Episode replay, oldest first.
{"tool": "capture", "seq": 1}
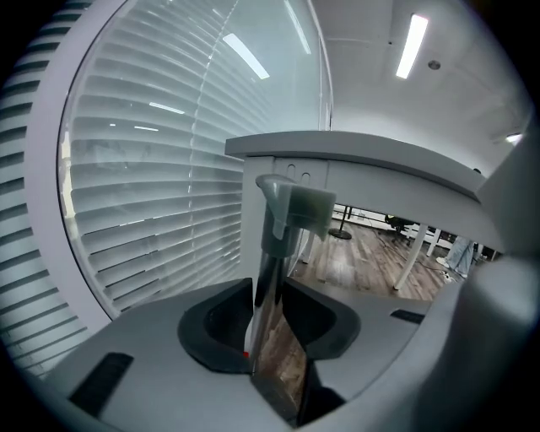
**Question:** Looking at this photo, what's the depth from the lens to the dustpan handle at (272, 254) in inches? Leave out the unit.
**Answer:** 2.9

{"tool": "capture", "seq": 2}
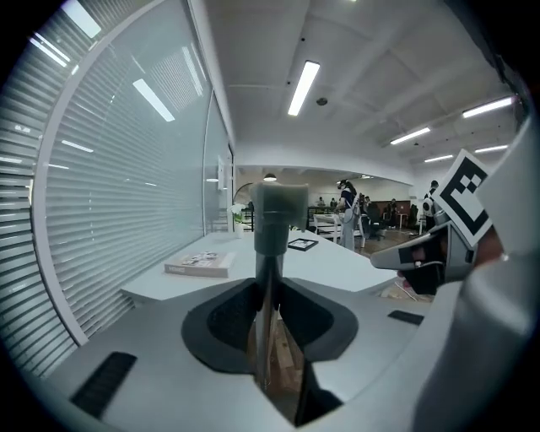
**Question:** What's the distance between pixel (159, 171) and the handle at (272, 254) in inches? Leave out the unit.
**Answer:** 28.4

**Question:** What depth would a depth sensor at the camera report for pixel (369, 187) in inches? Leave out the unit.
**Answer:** 174.1

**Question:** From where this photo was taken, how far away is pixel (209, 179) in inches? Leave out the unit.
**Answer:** 48.9

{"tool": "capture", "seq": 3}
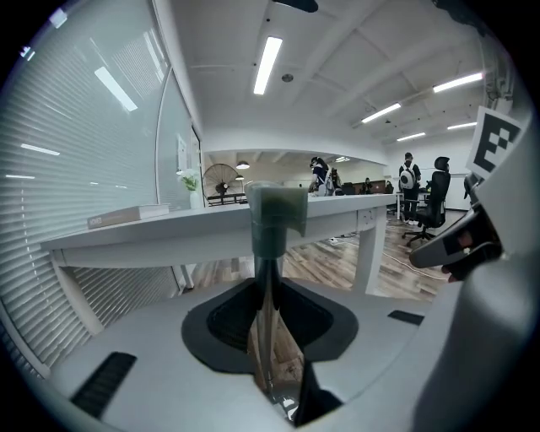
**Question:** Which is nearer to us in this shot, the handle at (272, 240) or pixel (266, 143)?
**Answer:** handle at (272, 240)

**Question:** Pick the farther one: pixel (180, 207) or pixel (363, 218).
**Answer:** pixel (180, 207)

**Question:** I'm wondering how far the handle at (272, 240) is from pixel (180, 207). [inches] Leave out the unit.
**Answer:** 61.2

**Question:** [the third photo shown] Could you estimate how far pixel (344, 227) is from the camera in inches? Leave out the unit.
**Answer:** 8.7

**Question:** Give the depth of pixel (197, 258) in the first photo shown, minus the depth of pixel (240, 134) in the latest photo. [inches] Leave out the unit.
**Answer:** -103.9

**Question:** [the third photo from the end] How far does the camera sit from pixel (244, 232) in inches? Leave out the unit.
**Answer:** 7.4

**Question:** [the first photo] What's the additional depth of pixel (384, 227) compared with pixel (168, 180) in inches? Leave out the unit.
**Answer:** 78.0

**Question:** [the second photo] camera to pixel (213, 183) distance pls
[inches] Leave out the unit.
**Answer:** 55.1

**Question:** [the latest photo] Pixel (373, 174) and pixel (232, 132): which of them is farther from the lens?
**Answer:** pixel (373, 174)

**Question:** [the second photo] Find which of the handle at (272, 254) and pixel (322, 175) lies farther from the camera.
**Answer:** pixel (322, 175)

